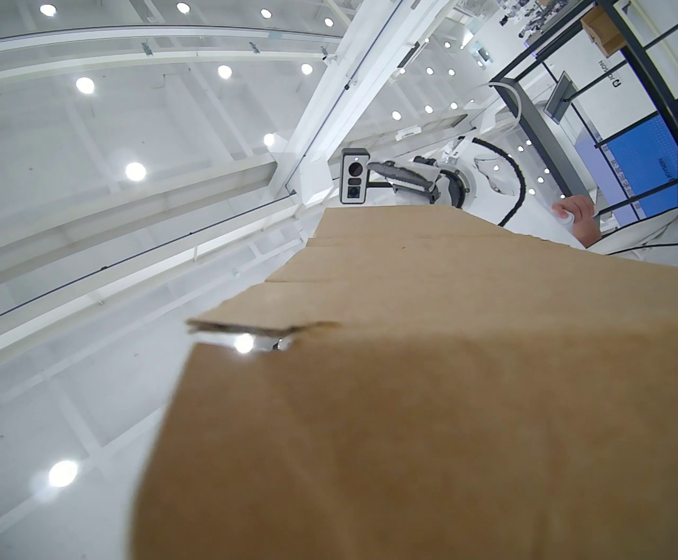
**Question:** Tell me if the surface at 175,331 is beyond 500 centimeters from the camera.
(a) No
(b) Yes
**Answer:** a

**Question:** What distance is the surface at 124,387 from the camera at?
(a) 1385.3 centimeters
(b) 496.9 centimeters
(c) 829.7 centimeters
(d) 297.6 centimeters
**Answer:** d

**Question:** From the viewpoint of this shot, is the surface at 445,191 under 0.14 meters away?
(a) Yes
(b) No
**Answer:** b

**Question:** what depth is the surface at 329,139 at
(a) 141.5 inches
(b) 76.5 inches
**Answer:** a

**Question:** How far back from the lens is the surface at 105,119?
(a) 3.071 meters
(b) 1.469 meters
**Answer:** a

